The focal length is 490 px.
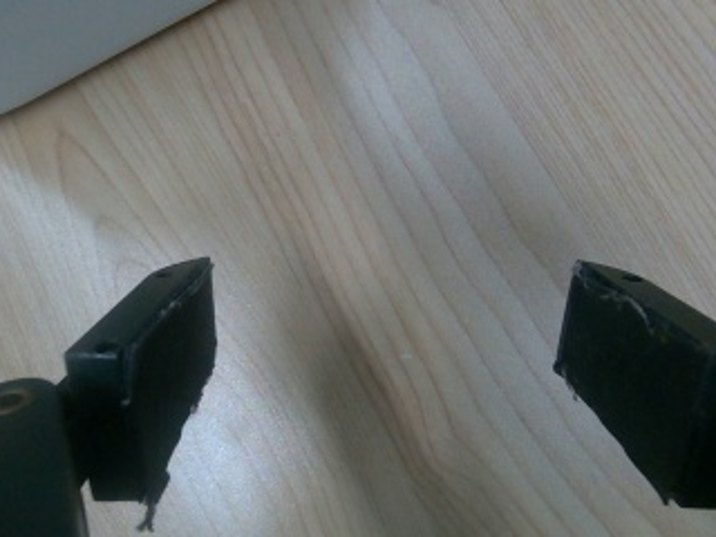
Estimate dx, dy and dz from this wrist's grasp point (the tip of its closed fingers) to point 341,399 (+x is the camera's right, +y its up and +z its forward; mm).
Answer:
(-10, -33, 33)

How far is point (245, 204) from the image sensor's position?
15.2 centimetres

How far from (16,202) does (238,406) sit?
0.095 metres

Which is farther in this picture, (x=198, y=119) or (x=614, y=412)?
(x=198, y=119)

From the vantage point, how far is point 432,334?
150 mm

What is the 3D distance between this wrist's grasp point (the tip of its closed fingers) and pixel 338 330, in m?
0.039

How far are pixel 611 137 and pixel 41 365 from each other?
19.3cm

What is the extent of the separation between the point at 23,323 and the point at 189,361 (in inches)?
3.68

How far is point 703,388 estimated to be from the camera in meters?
0.068

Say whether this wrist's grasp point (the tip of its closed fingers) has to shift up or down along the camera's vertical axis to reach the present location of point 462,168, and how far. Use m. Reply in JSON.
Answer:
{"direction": "up", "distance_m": 0.038}

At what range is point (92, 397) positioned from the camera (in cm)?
6.3

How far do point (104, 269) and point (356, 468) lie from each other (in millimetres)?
98

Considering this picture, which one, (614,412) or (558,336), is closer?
(614,412)

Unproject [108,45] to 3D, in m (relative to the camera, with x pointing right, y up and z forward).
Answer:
(-0.076, 0.068, 0.144)

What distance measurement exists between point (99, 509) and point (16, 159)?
0.358ft

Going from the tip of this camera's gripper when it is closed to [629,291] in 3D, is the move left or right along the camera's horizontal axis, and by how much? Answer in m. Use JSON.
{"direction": "right", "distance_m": 0.041}

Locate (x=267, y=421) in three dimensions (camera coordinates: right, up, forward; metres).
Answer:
(-0.027, -0.046, 0.144)

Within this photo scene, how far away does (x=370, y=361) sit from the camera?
148 mm

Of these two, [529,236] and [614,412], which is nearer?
[614,412]

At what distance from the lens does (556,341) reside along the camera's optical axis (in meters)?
0.152

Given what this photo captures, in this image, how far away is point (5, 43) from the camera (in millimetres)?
123

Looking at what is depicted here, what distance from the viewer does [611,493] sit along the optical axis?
147 millimetres

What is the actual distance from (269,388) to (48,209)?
8.9cm

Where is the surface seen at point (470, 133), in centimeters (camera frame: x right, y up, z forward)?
(3.6, 4.4, 15.9)

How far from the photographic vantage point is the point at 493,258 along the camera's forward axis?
15.4cm
